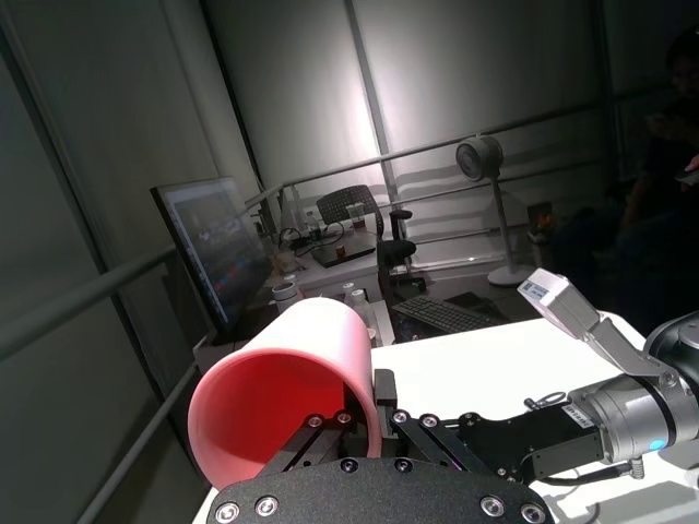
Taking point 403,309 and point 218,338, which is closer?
point 218,338

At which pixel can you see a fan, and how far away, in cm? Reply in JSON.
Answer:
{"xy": [481, 158], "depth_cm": 261.3}

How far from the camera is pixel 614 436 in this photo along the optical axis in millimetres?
305

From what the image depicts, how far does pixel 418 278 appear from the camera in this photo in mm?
3386

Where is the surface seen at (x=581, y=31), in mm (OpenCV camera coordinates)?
(1490, -1457, 2679)

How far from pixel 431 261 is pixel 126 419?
2.537m

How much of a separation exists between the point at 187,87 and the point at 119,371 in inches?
66.11

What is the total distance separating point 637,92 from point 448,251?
5.235 feet

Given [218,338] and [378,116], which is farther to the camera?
[378,116]

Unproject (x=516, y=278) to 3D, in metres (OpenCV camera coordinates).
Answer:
(1.183, 0.122, 2.970)

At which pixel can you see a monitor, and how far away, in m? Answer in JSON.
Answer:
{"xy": [213, 251], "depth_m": 1.087}

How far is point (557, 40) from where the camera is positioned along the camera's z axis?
106.89 inches

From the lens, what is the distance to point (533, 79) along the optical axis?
2809mm

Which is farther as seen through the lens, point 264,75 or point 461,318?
point 264,75

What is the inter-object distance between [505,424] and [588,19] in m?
3.164

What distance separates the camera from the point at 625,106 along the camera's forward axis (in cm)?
277.8

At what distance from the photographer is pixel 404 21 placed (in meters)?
2.802

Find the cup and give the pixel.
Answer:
(279, 382)

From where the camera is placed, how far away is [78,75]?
1360 millimetres

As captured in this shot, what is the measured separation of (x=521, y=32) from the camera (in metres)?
2.728
